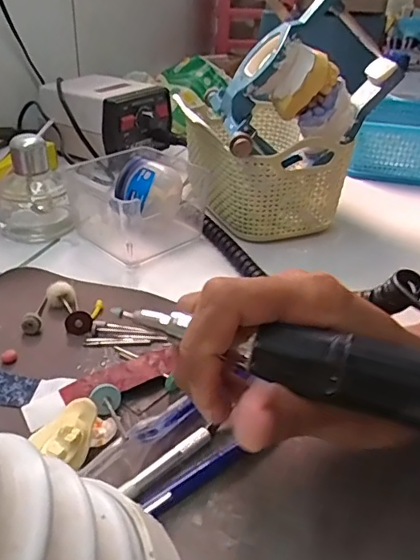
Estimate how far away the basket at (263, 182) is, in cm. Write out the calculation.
Opposite edges: (186, 147), (355, 147)
True size ≈ 16.3 cm
Apparent size = 355 - 186 = 169 px
Focal length ≈ 510 px
Depth = focal length × true size / apparent size = 510 × 16.3 / 169 = 49.2 cm
